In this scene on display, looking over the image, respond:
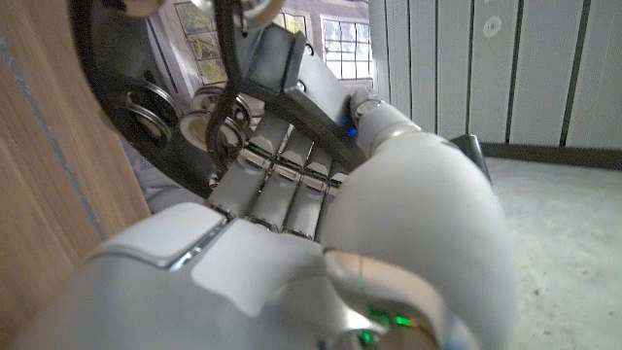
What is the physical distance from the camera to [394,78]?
1.63m

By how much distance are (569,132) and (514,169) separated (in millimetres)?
214

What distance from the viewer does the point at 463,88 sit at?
4.033 ft

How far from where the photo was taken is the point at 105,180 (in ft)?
1.39

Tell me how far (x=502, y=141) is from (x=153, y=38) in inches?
58.68

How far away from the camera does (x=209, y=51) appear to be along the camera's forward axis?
546mm

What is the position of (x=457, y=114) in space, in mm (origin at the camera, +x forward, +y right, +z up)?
(1291, 854, 379)

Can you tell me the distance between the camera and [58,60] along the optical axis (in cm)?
38.6

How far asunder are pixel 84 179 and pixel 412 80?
1.70 metres

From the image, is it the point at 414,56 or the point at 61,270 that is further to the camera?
the point at 414,56

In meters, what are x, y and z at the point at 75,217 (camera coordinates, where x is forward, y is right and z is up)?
(0.317, -0.352, -0.047)

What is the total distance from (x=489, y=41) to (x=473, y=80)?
0.17 metres

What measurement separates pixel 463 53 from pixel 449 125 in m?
0.37

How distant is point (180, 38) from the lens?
52.5cm

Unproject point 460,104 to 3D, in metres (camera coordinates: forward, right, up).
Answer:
(1.264, 0.853, 0.423)

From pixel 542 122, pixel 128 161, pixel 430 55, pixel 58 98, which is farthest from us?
pixel 430 55

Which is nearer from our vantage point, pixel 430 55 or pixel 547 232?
pixel 547 232

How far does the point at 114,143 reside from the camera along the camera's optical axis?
504mm

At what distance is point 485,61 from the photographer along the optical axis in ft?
3.61

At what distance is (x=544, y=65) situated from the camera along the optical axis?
91.8 cm

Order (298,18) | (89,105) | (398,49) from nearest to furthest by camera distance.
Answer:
(89,105) → (298,18) → (398,49)

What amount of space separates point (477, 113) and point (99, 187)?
156.5 centimetres

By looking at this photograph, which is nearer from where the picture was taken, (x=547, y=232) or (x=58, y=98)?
(x=58, y=98)
